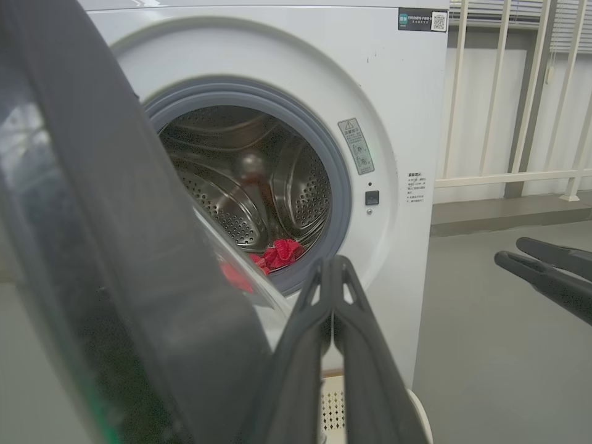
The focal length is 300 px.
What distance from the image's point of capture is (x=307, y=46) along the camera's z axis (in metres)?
0.354

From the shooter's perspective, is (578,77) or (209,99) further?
(578,77)

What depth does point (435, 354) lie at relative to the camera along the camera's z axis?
705 millimetres

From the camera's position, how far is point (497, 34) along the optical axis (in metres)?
1.184

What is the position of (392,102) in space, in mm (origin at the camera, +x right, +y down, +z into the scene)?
(126, -156, 381)

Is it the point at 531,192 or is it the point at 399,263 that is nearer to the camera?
the point at 399,263

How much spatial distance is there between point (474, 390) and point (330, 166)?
0.575 meters

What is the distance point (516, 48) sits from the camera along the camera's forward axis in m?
1.230

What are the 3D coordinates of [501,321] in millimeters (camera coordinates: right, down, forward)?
(560, 274, 770)

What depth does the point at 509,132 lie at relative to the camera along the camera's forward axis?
54.64 inches

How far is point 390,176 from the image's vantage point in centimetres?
43.1

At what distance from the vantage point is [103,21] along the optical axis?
0.331 m

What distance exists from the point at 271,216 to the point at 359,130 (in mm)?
450

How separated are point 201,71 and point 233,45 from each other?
1.93 inches

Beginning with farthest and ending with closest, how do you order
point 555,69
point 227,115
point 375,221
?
1. point 555,69
2. point 227,115
3. point 375,221

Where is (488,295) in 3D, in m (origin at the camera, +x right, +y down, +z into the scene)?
(0.588, 0.229, 0.872)

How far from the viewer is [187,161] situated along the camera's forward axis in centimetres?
72.7

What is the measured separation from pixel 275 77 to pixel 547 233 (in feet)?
4.810

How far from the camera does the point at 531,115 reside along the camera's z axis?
131.5 cm

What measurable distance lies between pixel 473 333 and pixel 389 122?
2.128ft

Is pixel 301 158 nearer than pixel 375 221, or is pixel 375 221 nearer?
pixel 375 221

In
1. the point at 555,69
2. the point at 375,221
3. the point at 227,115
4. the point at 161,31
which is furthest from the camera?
the point at 555,69

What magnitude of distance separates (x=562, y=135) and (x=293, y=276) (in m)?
1.688
